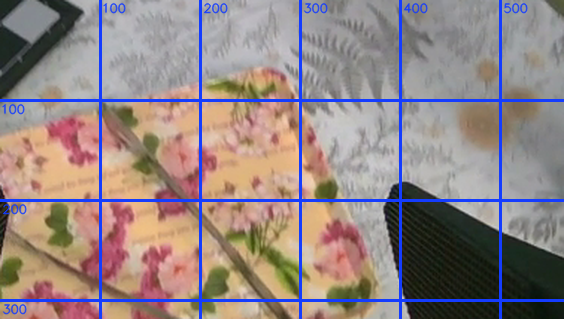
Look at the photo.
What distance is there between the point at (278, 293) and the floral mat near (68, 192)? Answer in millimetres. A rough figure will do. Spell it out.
one hundred seventy-four millimetres
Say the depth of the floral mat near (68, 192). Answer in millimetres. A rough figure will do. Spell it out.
four hundred seventy-eight millimetres
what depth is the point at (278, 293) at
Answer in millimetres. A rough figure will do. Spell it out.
four hundred sixty-eight millimetres
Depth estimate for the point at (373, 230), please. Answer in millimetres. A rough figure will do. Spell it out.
five hundred millimetres
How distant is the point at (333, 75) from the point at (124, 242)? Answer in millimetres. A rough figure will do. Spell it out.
two hundred twenty-six millimetres
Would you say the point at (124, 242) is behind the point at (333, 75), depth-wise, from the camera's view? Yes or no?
no
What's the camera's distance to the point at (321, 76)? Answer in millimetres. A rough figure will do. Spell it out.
five hundred fifty-four millimetres
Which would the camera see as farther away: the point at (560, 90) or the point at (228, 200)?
the point at (560, 90)
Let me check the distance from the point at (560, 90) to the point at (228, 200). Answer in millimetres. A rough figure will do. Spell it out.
three hundred three millimetres
